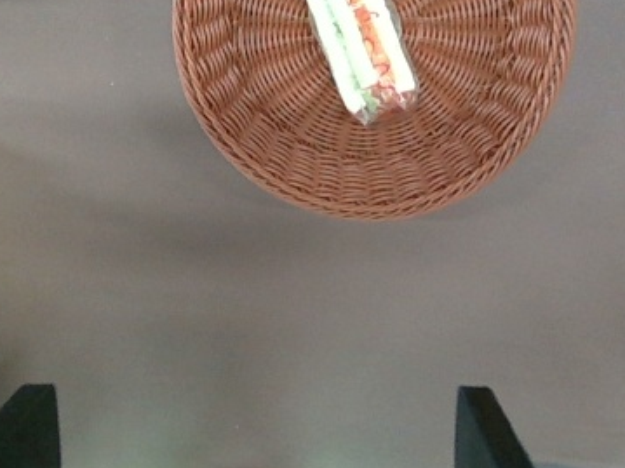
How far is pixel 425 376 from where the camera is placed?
657 millimetres

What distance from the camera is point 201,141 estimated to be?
0.582 meters

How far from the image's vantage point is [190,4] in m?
0.485

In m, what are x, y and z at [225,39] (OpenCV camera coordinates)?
(-0.070, -0.156, 0.528)

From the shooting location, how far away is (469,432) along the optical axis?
137 millimetres

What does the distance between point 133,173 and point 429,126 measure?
10.30 inches

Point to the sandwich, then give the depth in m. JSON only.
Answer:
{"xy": [359, 28], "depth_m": 0.443}

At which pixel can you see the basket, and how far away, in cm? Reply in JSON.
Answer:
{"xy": [256, 93], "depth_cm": 55.0}

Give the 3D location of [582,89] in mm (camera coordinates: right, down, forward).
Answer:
(220, -118, 542)

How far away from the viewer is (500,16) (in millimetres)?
512

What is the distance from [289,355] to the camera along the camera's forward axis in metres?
0.659

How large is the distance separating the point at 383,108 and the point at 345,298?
0.242 meters

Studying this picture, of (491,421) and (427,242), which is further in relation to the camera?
(427,242)

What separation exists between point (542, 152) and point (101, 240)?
40.0cm

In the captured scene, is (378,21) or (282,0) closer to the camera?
(378,21)

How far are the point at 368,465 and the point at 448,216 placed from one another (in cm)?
27.9

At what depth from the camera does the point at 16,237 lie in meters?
0.630

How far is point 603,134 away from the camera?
555mm

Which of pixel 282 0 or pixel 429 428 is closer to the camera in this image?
pixel 282 0
